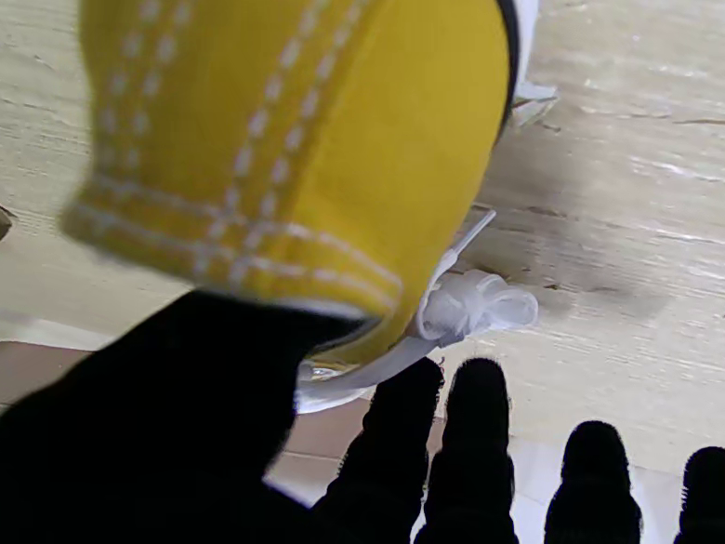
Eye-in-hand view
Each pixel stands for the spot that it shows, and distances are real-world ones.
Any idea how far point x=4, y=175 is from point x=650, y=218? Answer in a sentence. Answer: In the real scene, point x=4, y=175 and point x=650, y=218 are separated by 10 inches, point to point.
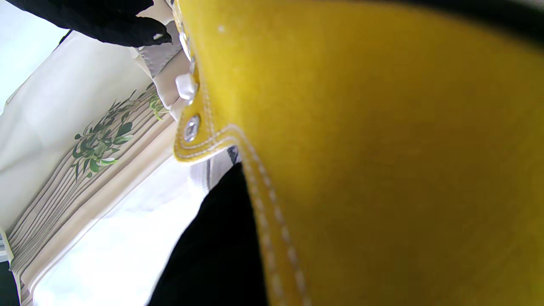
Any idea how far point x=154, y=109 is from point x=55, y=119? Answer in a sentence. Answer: In the real scene, point x=154, y=109 and point x=55, y=119 are separated by 20 inches, point to point.
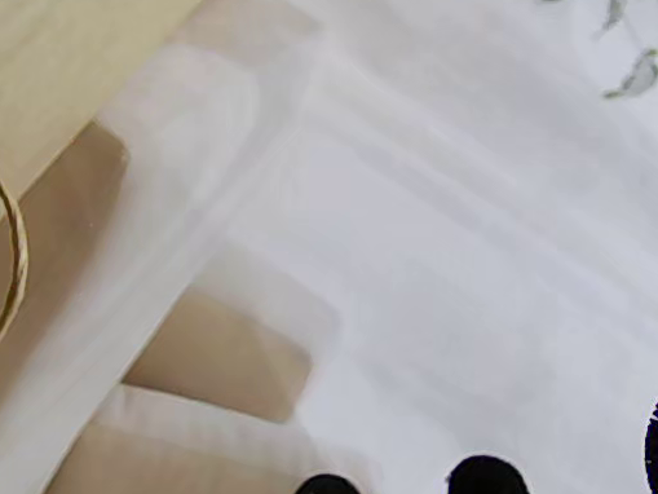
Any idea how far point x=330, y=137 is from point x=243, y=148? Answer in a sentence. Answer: In the real scene, point x=330, y=137 and point x=243, y=148 are separated by 4 inches, point to point.
